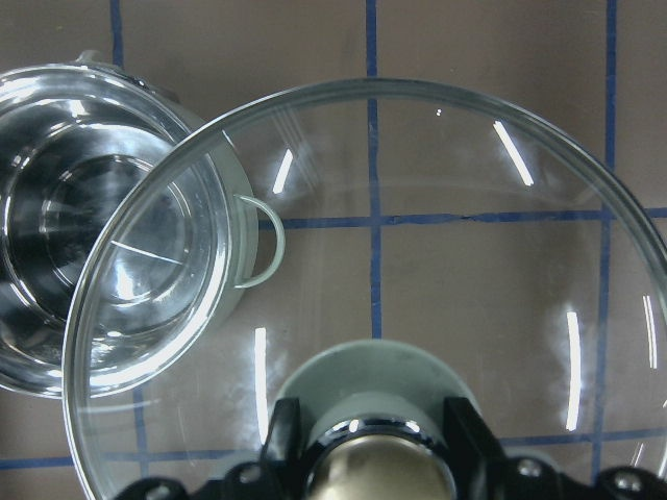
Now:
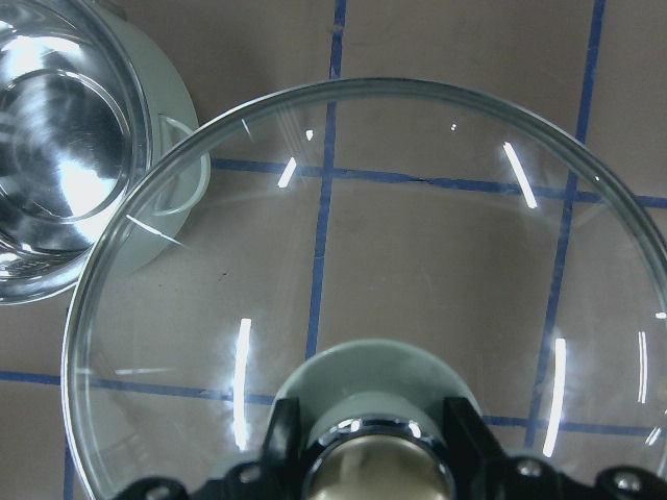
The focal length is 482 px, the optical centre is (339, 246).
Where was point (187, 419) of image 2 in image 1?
hidden
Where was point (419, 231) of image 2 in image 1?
[469, 266]
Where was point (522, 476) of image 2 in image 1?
on the gripper
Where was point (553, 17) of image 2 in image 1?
[571, 52]
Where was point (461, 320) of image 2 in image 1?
[518, 346]
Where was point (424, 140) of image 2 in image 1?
[464, 179]
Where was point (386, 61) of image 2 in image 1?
[420, 111]
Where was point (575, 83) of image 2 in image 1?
[598, 111]
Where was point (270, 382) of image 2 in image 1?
hidden
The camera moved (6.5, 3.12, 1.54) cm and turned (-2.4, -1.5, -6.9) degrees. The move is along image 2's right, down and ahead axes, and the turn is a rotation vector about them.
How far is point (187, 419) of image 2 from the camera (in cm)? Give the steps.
Match in image 1: hidden, so can't triangulate
Depth by eye: about 48.5 cm
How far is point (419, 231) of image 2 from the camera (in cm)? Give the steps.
Match in image 1: (469, 266)
Lens distortion: small
Without the rotation = (469, 266) rotated by (2.4, 1.5, 6.9) degrees = (480, 262)
Shift in x = 480 - 419 = 61 px
Pixels from centre = 480 - 339 = 141 px
Depth = (focal length * move right - pixels from centre * move ahead) / shift = (482 * 6.5 - 141 * 1.54) / 61 = (3133 - 217.14) / 61 = 2915.86 / 61 = 47.8 cm
